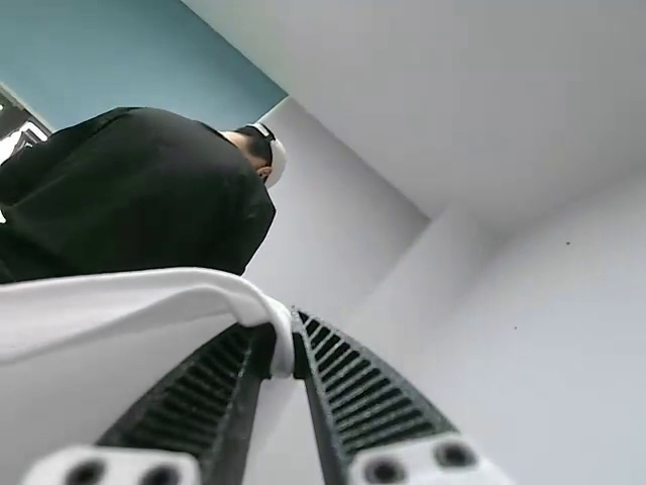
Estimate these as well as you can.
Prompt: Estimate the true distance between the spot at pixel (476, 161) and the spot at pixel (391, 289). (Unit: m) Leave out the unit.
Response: 0.504

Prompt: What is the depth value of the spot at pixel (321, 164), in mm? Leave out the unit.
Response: 1862

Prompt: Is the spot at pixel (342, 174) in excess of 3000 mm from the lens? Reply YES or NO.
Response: NO.

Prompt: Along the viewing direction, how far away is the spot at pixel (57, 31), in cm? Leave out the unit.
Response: 189.4

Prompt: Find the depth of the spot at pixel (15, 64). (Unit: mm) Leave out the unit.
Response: 1820

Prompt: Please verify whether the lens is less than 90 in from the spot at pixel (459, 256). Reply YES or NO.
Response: YES.

